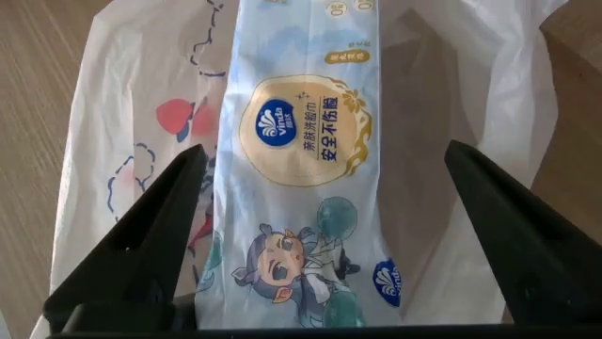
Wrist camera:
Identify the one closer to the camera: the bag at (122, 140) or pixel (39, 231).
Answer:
The bag at (122, 140).
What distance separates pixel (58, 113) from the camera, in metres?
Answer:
0.27m.
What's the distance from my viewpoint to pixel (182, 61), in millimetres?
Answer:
214mm.
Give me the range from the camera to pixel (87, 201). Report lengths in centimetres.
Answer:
18cm.
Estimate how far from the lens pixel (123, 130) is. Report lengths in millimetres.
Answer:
197mm.
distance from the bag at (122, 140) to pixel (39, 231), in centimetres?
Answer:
12cm.
